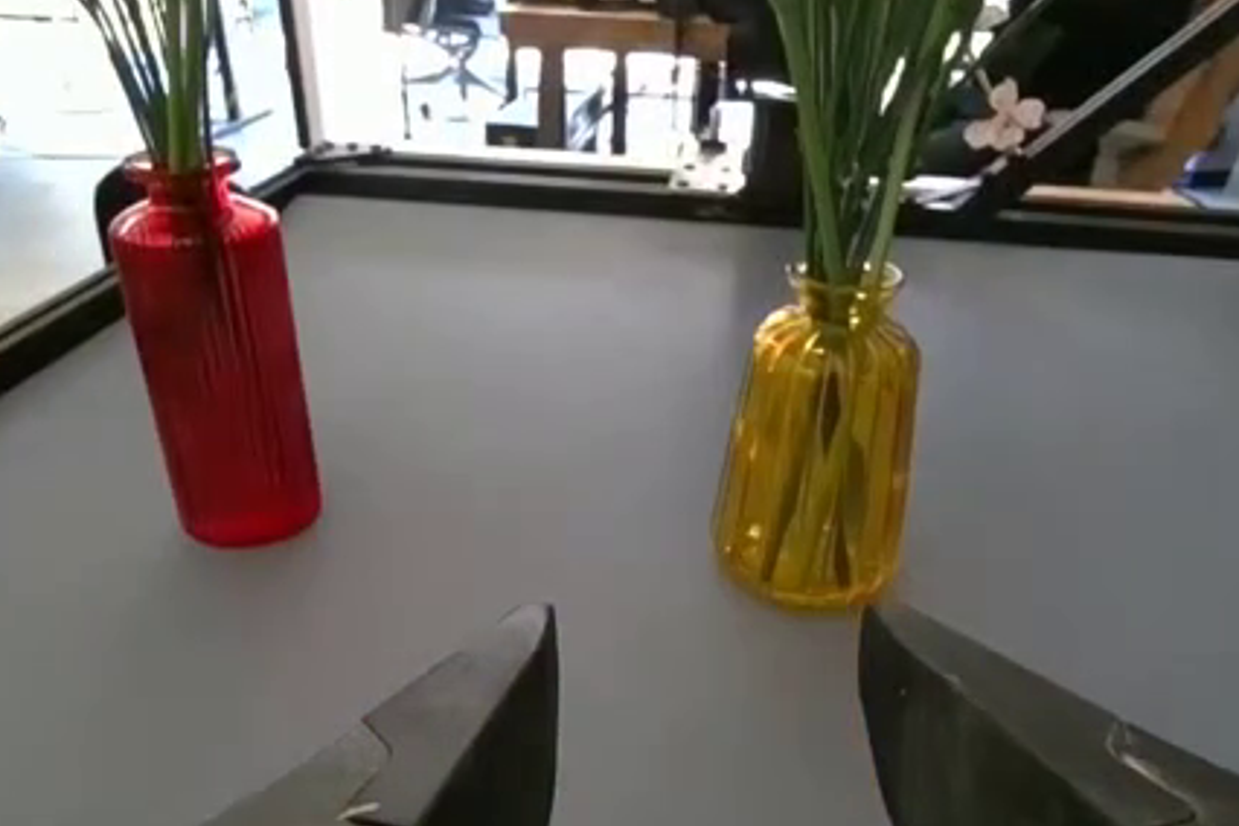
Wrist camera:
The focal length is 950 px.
- If a cloth is pulled across the picture starting from the left edge, which gets covered first: the yellow vase at pixel [818, 472] or the red vase at pixel [196, 239]?
= the red vase
- When the red vase at pixel [196, 239] is dragged toward the photo's centre, which side of it trails, right or left?
= left
- If this photo were mirrored left to right, would the yellow vase at pixel [818, 472] end up on the left half?
= yes
